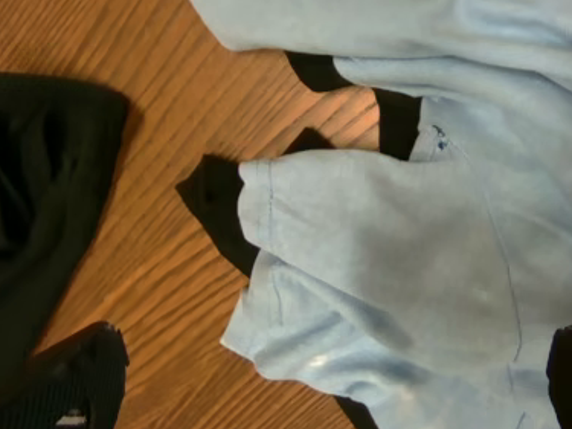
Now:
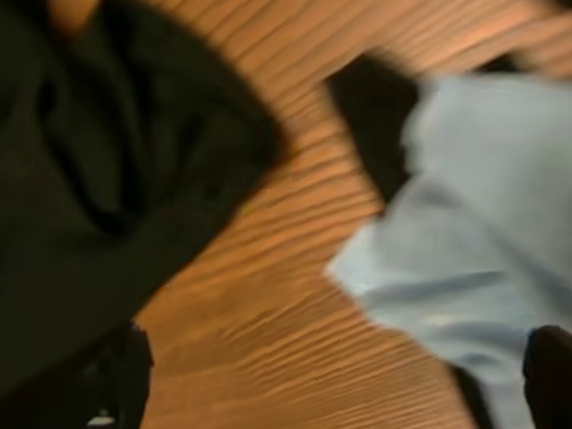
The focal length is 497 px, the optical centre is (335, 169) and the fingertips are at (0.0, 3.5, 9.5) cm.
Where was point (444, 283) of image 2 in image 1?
[309, 327]
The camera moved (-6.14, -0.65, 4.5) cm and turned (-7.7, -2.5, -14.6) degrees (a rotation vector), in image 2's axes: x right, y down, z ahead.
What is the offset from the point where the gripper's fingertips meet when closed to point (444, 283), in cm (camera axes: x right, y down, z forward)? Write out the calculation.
Match in image 1: (309, 327)
Lens distortion: small
With the camera's turn undone = (309, 327) rotated by (7.7, 2.5, 14.6) degrees = (302, 248)
Shift in x = 302 − 444 = -142 px
Pixels from centre = 302 − 335 = -33 px
Depth = (focal length × move right − pixels from centre × move ahead) ÷ shift = (497 × (-6.14) − (-33) × 4.5) ÷ (-142) = (-3051.58 − (-148.5)) ÷ (-142) = -2903.08 ÷ (-142) = 20.4 cm
Right of the camera = (x − centre x) × depth ÷ focal length = (444 − 335) × 20.4 ÷ 497 = 4.5 cm
Down from the camera = (y − centre y) × depth ÷ focal length = (283 − 169) × 20.4 ÷ 497 = 4.7 cm
Offset = (right, down, depth) − fingertips = (4.5, 4.7, 20.4) − (0.0, 3.5, 9.5) = (4.5, 1.2, 10.9) cm
Would the fingertips close on that exact spot? no
